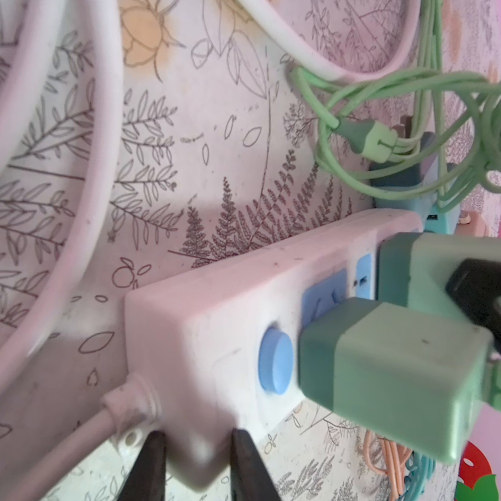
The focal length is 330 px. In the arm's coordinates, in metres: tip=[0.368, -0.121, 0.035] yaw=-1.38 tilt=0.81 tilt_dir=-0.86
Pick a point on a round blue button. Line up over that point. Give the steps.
Round blue button: at (275, 357)
Spot straight below the gripper: (202, 442)
Error right in the picture ≈ 0.018 m
Error up in the picture ≈ 0.022 m
Picture right, in the arm's axes = (cos(yaw), sin(yaw)) = (cos(-1.38), sin(-1.38)) = (0.190, -0.982)
Picture up, in the arm's axes = (-sin(yaw), cos(yaw)) = (0.982, 0.190)
Move = error right × picture right + error up × picture up = 0.018 × (0.190, -0.982) + 0.022 × (0.982, 0.190) = (0.025, -0.013) m
Goal = tip + move = (0.368, -0.121) + (0.025, -0.013) = (0.393, -0.134) m
Length of the move = √(0.025² + (-0.013)²) = 0.028 m
Lined up already (within 0.02 m)? 0.028 ≥ 0.02, so no
